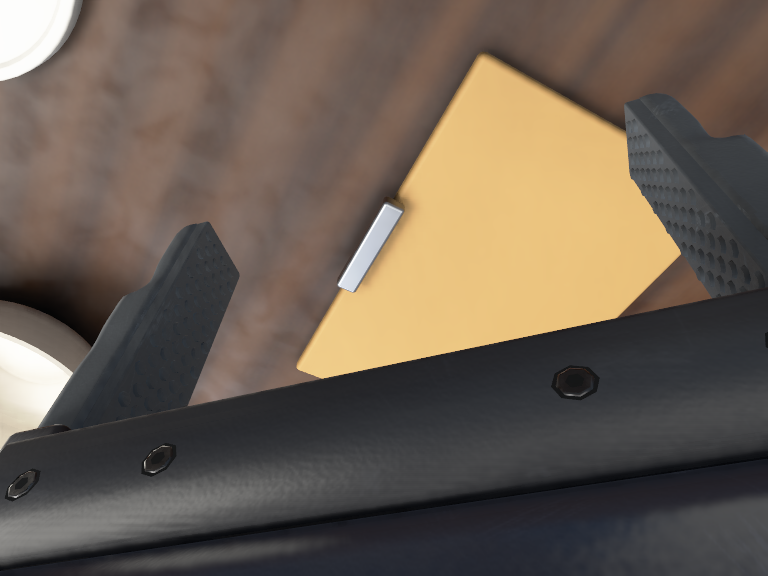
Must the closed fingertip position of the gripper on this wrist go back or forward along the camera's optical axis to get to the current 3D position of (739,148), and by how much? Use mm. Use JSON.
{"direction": "back", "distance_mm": 49}

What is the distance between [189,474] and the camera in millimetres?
68

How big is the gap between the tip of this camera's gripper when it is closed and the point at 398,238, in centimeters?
15.1

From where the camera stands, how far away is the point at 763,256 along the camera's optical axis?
8.4 centimetres

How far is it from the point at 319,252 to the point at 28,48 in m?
0.16

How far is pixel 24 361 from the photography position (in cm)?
37.4

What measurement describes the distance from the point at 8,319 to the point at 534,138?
289mm

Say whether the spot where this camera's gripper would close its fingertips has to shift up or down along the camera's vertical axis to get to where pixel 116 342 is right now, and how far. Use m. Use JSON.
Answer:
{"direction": "down", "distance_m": 0.036}

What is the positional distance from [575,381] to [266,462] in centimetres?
3.5

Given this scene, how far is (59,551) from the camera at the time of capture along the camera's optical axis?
0.213 feet

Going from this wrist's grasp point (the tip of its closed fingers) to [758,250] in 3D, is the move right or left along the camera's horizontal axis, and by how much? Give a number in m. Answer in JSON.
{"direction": "right", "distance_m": 0.048}

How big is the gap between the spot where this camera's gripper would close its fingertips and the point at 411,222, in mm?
145

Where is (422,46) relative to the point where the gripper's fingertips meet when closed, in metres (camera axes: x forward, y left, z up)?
(0.100, -0.010, 0.082)

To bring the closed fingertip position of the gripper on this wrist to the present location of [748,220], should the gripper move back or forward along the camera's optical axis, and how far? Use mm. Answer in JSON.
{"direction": "back", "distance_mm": 63}

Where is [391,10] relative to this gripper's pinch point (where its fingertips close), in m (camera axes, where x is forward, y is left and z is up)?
(0.091, 0.004, 0.094)

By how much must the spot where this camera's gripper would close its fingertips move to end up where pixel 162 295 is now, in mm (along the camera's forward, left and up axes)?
(-20, 58, -26)

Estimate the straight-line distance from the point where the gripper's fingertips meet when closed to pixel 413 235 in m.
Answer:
0.15

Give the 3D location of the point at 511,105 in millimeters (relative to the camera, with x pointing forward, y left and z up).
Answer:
(260, -58, 82)

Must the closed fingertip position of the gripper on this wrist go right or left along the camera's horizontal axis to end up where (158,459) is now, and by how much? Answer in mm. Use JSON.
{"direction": "left", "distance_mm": 35}

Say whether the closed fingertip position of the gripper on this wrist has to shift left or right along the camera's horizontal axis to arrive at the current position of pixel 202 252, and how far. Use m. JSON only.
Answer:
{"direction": "left", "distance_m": 0.055}
